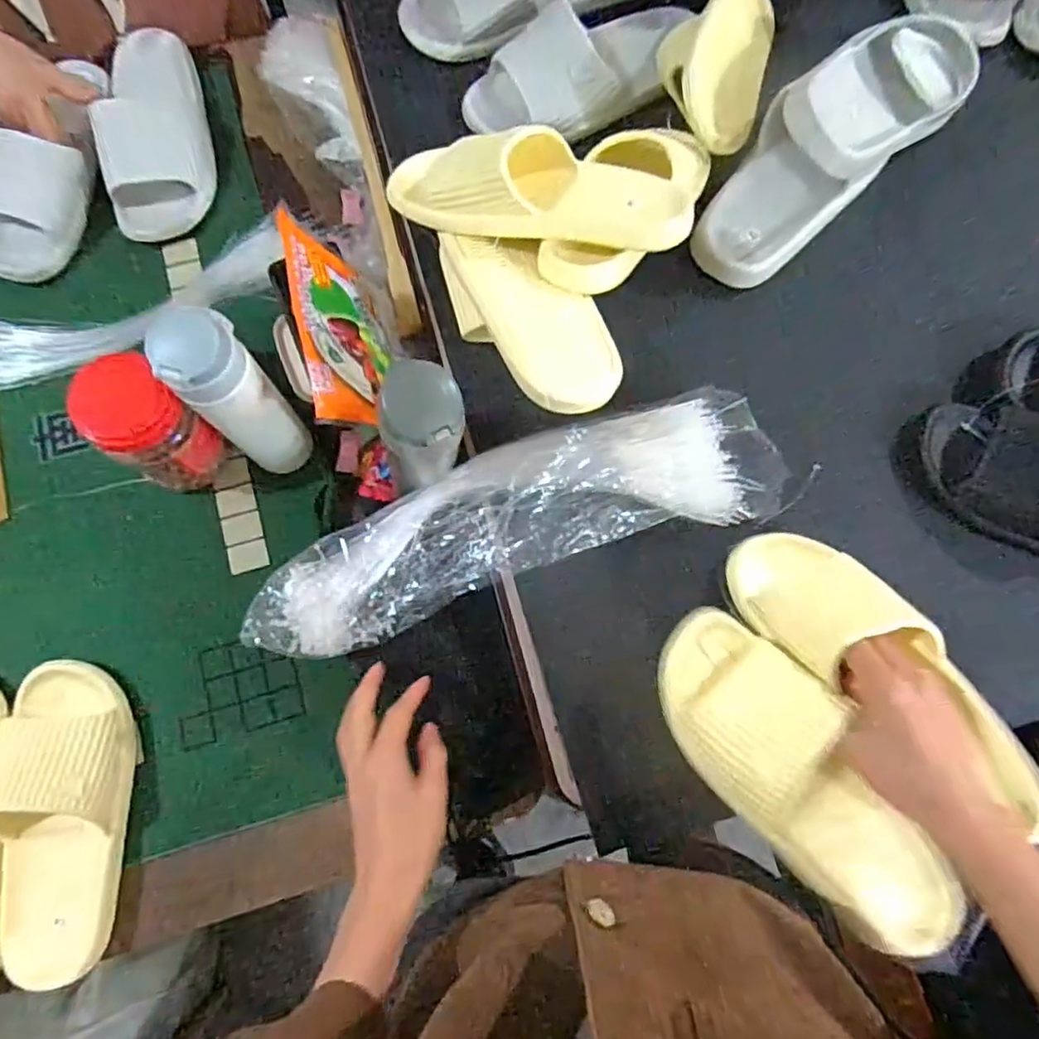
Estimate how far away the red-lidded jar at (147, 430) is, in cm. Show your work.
Opposite edges: (83, 366), (203, 489)
True span across the line of sight ≈ 16.1 cm
Apparent span = sqrt((203 - 83)^2 + (489 - 366)^2) = 172 px
Focal length ≈ 650 px
Depth = focal length * true span / apparent span = 650 * 16.1 / 172 = 60.8 cm
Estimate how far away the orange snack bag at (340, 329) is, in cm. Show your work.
Opposite edges: (281, 204), (332, 424)
True span across the line of sight ≈ 19.4 cm
Apparent span = sqrt((332 - 281)^2 + (424 - 204)^2) = 226 px
Depth = focal length * true span / apparent span = 650 * 19.4 / 226 = 55.8 cm
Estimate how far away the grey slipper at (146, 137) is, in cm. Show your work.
Opposite edges: (132, 31), (175, 239)
True span across the line of sight ≈ 24.6 cm
Apparent span = sqrt((175 - 132)^2 + (239 - 31)^2) = 212 px
Depth = focal length * true span / apparent span = 650 * 24.6 / 212 = 75.4 cm
